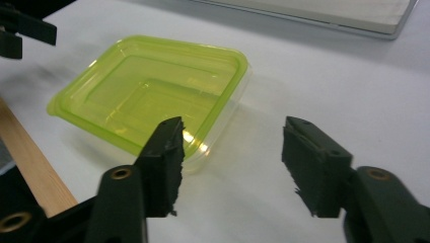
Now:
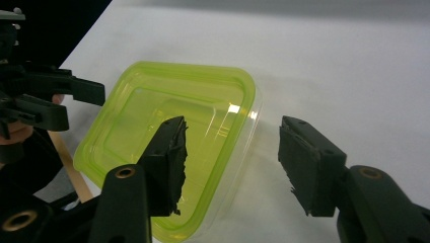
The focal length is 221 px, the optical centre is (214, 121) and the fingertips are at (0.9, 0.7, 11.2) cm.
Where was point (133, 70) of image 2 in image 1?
[129, 40]
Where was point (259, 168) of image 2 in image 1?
[233, 136]
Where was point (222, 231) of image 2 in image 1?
[199, 185]
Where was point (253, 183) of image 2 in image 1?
[227, 147]
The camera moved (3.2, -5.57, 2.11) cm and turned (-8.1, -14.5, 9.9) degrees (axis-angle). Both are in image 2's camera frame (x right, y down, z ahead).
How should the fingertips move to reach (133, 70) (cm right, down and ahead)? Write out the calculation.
Match in image 1: (129, 40)
Lens distortion: small
With the camera's turn undone = (129, 40) rotated by (8.1, 14.5, -9.9) degrees = (171, 21)
Parallax in y = 21 - 70 = -49 px
Pixels from centre = 21 - 121 = -100 px
Depth = (focal length * move down - pixels from centre * move ahead) / parallax = (221 * (-5.57) - (-100) * 2.11) / (-49) = (-1230.97 - (-211)) / (-49) = -1019.97 / (-49) = 20.8 cm
Right of the camera = (x - centre x) * depth / focal length = (133 - 214) * 20.8 / 221 = -7.6 cm
Down from the camera = (y - centre y) * depth / focal length = (70 - 121) * 20.8 / 221 = -4.8 cm
From the fingertips = (right, down, depth) - fingertips = (-7.6, -4.8, 20.8) - (0.9, 0.7, 11.2) = (-8.5, -5.5, 9.6) cm
Between the fingers? no
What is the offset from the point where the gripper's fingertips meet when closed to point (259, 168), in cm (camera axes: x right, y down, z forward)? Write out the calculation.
Match in image 1: (233, 136)
Lens distortion: small
With the camera's turn undone = (233, 136) rotated by (8.1, 14.5, -9.9) degrees = (291, 96)
Parallax in y = 96 - 168 = -72 px
Pixels from centre = 96 - 121 = -25 px
Depth = (focal length * move down - pixels from centre * move ahead) / parallax = (221 * (-5.57) - (-25) * 2.11) / (-72) = (-1230.97 - (-52.75)) / (-72) = -1178.22 / (-72) = 16.4 cm
Right of the camera = (x - centre x) * depth / focal length = (259 - 214) * 16.4 / 221 = 3.3 cm
Down from the camera = (y - centre y) * depth / focal length = (168 - 121) * 16.4 / 221 = 3.5 cm
From the fingertips = (right, down, depth) - fingertips = (3.3, 3.5, 16.4) - (0.9, 0.7, 11.2) = (2.4, 2.8, 5.2) cm
Between the fingers? no
